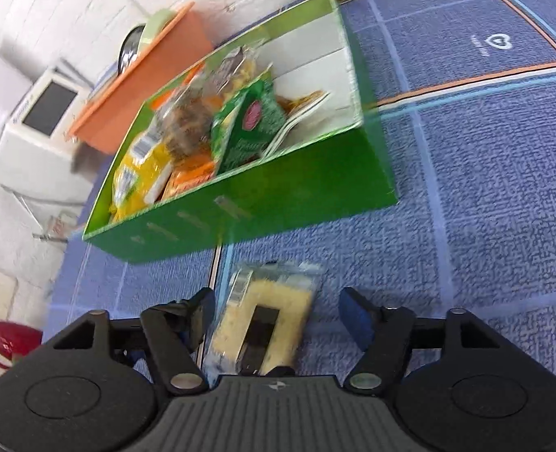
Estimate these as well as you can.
Say the depth of the table seen at (481, 197). Reply in plain English.

5.5 in.

quick q: the green box seen at (277, 214) under 3 in from the cam?

no

please estimate depth for the spot at (383, 206)
Reply in plain English.

The depth is 6.8 in.

Quick one: depth of the spot at (26, 317)? Reply in plain English.

The spot at (26, 317) sits about 29.9 in away.

